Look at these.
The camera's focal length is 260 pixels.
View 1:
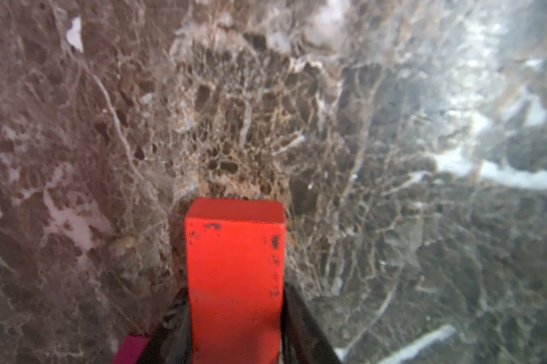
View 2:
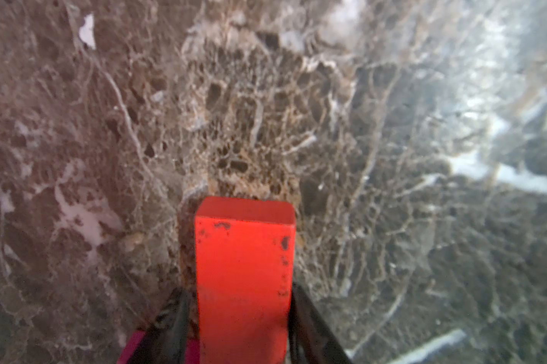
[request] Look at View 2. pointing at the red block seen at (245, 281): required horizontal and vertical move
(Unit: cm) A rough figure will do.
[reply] 0 cm to the right / 2 cm up.
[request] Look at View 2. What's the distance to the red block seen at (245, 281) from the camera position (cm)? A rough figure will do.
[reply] 8 cm.
